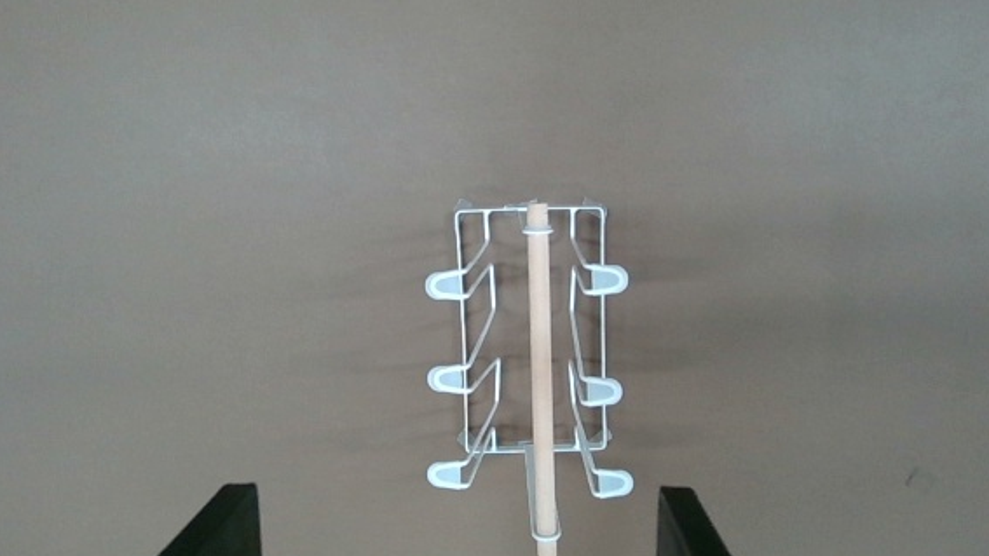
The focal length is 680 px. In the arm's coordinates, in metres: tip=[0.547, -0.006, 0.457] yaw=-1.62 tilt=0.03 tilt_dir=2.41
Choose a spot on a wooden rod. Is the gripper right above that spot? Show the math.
Wooden rod: pixel (539, 211)
Where the gripper would land: (501, 283)
Gap right in the image: about 0.030 m
Gap up in the image: about 0.070 m
Image right, in the arm's axes = (cos(yaw), sin(yaw)) = (cos(-1.62), sin(-1.62)) = (-0.049, -0.999)
Image up, in the arm's axes = (-sin(yaw), cos(yaw)) = (0.999, -0.049)
Move = gap right * image right + gap up * image up = 0.030 * (-0.049, -0.999) + 0.070 * (0.999, -0.049) = (0.068, -0.033) m
Goal = tip + move = (0.547, -0.006) + (0.068, -0.033) = (0.615, -0.039) m
Length of the move = sqrt(0.068^2 + (-0.033)^2) = 0.076 m
Lined up (within 0.02 m)? 0.076 >= 0.02, so no
